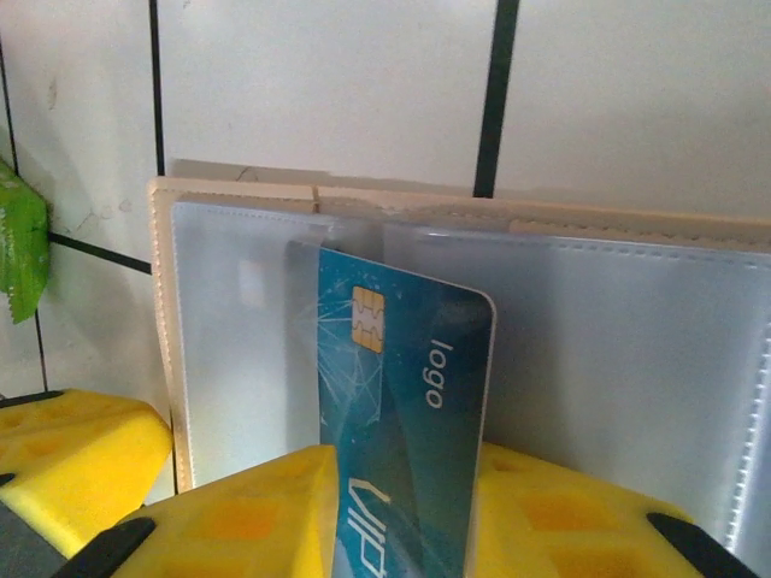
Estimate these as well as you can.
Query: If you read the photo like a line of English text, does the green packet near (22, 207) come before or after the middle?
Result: before
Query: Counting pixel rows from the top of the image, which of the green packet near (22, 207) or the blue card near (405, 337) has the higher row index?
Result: the blue card
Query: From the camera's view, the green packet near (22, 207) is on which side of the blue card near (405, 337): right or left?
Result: left
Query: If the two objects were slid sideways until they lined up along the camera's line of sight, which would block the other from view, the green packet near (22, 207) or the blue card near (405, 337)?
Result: the blue card
